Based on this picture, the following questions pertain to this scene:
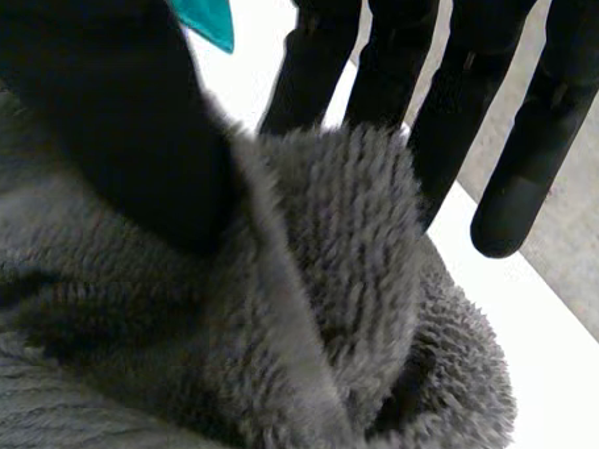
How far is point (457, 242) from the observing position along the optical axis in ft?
1.767

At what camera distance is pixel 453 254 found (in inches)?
20.08

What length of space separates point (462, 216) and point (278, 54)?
10.99 inches

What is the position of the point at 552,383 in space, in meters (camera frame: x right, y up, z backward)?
(0.230, -0.144, -0.449)

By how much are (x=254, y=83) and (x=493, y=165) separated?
0.349 metres

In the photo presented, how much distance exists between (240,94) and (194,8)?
0.105 metres

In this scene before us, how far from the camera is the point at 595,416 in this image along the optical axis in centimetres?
46.0

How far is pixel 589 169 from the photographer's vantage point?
60.4 cm

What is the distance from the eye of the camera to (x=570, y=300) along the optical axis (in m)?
0.633

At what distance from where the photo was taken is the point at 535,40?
621 mm

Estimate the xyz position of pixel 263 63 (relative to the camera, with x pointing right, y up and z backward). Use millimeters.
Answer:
(-35, 160, -532)

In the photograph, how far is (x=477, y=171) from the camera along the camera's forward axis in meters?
0.681

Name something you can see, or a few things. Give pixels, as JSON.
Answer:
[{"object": "grey towel", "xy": [177, 444]}]

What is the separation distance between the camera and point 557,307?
607 millimetres
